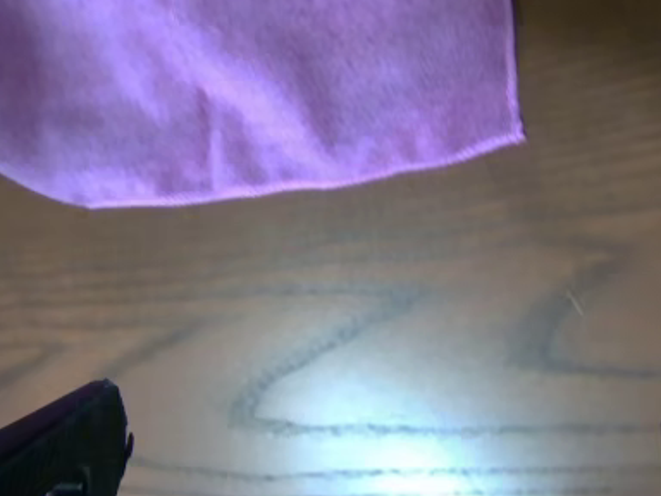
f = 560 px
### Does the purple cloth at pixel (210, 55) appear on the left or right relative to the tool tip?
left

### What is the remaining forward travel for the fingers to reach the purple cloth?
19 cm

